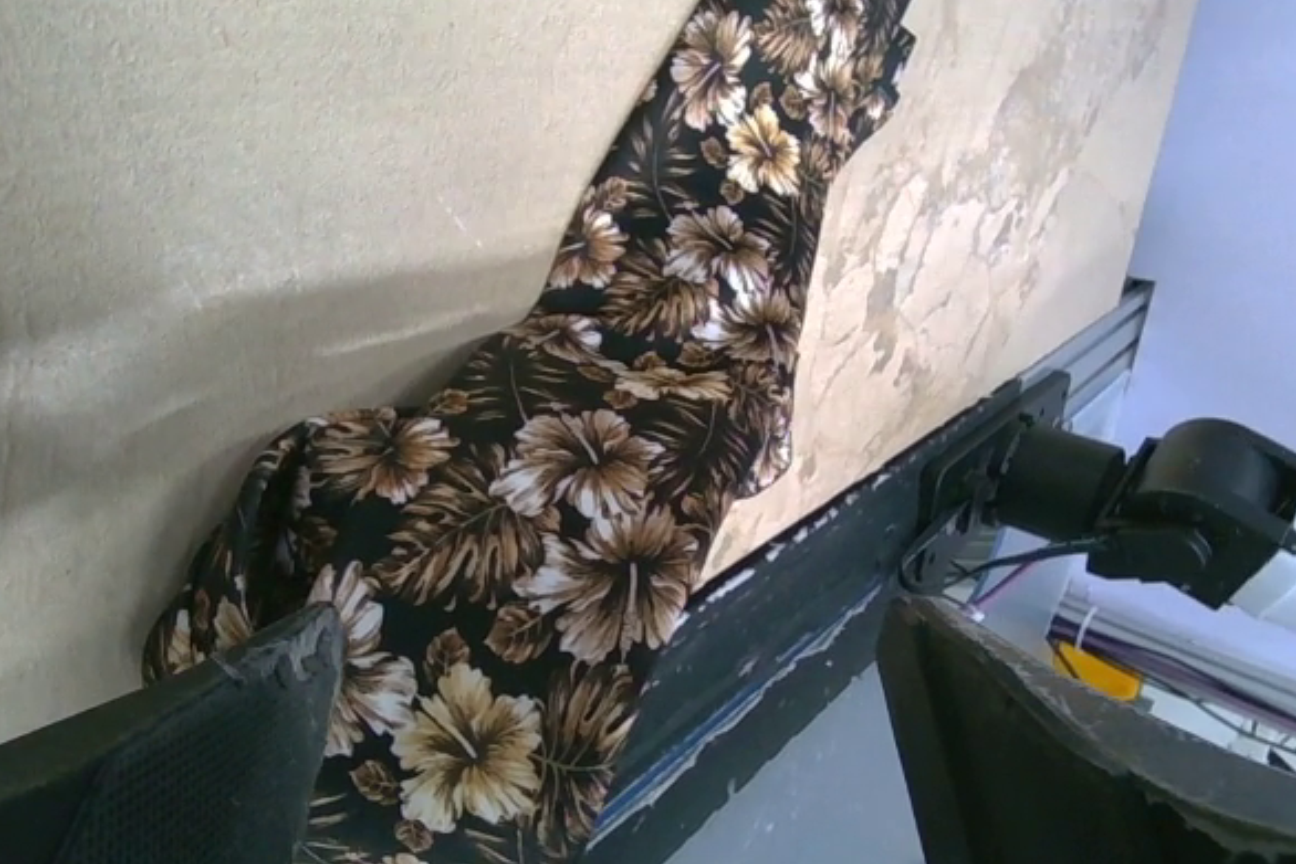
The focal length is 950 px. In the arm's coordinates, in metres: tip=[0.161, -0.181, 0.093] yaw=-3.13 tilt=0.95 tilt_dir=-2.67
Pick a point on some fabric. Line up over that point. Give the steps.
Fabric: pixel (498, 515)
Spot straight below the gripper: (598, 602)
Error right in the image ≈ 0.001 m
Error up in the image ≈ 0.008 m
Image right, in the arm's axes = (cos(yaw), sin(yaw)) = (cos(-3.13), sin(-3.13)) = (-1.000, -0.012)
Image up, in the arm's axes = (-sin(yaw), cos(yaw)) = (0.012, -1.000)
Move = error right × image right + error up × image up = 0.001 × (-1.000, -0.012) + 0.008 × (0.012, -1.000) = (-0.001, -0.008) m
Goal = tip + move = (0.161, -0.181) + (-0.001, -0.008) = (0.160, -0.189) m
Distance to move = √((-0.001)² + (-0.008)²) = 0.008 m
Lined up before the move (within 0.02 m)? 0.008 < 0.02, so yes
